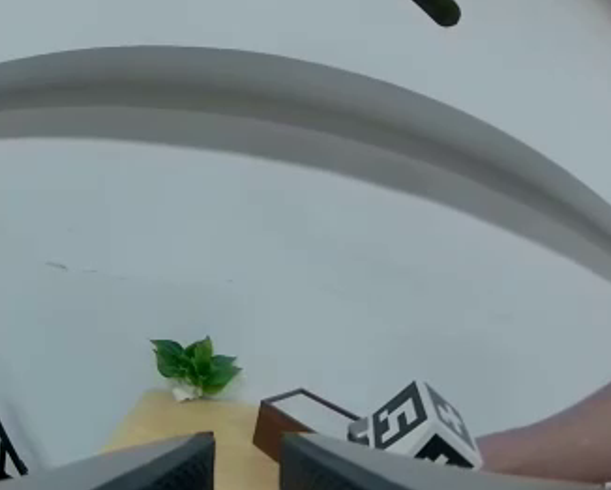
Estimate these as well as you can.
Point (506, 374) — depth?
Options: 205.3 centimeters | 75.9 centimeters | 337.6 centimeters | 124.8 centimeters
75.9 centimeters

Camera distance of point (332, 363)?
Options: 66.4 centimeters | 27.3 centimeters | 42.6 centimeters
66.4 centimeters

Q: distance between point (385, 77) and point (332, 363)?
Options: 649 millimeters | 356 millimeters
649 millimeters

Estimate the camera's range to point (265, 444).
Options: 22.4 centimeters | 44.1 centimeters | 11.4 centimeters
44.1 centimeters

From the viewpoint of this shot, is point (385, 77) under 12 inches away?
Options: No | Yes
No

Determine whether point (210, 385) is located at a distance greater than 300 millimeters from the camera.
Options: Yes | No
Yes

